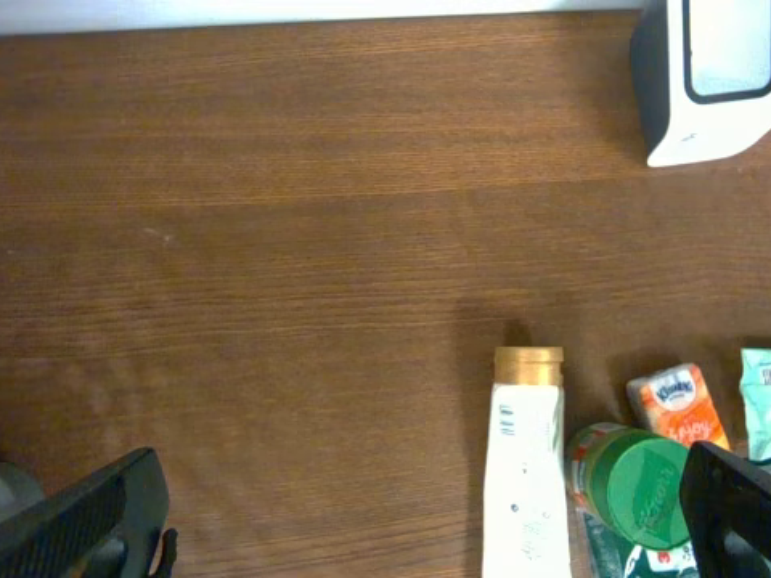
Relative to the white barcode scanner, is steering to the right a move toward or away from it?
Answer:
toward
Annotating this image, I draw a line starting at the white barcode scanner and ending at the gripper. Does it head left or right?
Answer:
left
